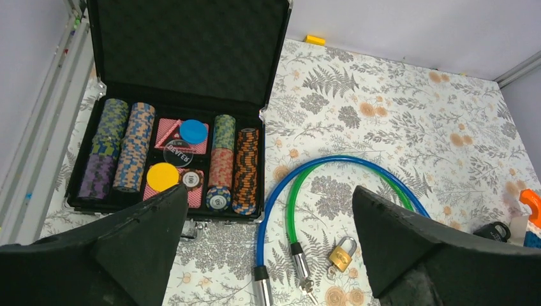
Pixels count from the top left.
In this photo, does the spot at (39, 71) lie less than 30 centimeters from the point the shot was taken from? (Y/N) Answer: N
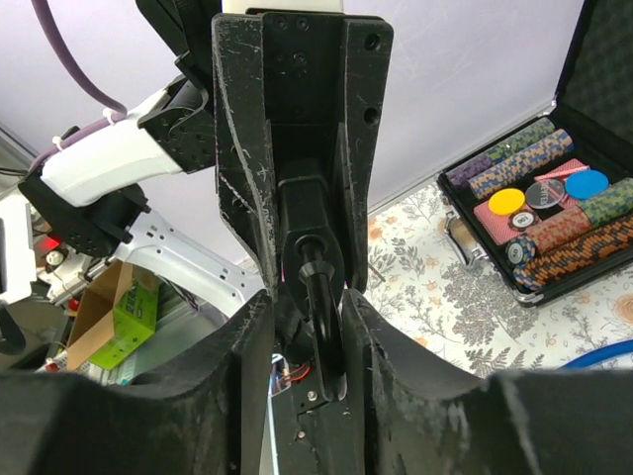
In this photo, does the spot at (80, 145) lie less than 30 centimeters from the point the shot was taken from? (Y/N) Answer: N
